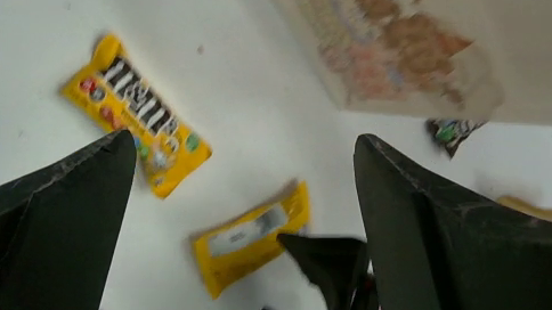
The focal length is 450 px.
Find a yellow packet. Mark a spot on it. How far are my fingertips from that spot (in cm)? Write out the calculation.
Where the fingertips would meet: at (242, 142), depth ≈ 14.9 cm
Yellow packet: at (108, 88), depth ≈ 35.2 cm
Forward = object depth - fingertip depth = 35.2 - 14.9 = 20.3 cm
Right of the fingertips ≈ -11.2 cm
Down from the fingertips ≈ -2.0 cm
Straight-line distance = √(forward² + right² + down²) = √(20.3² + (-11.2)² + (-2.0)²) = 23.3 cm
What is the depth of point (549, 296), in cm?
5.3
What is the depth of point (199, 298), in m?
0.422
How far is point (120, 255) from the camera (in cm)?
38.1
